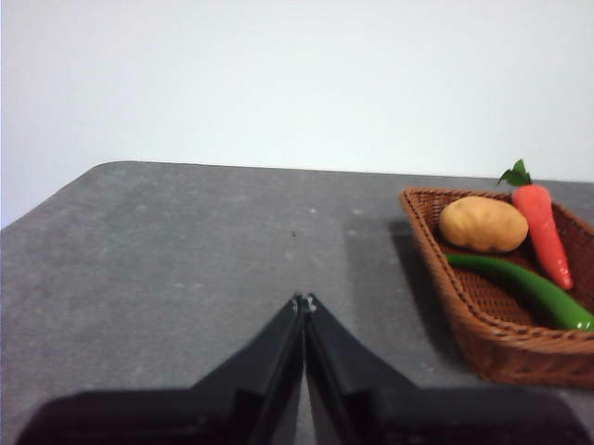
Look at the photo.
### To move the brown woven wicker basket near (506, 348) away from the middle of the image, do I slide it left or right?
right

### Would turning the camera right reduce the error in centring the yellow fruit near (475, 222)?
yes

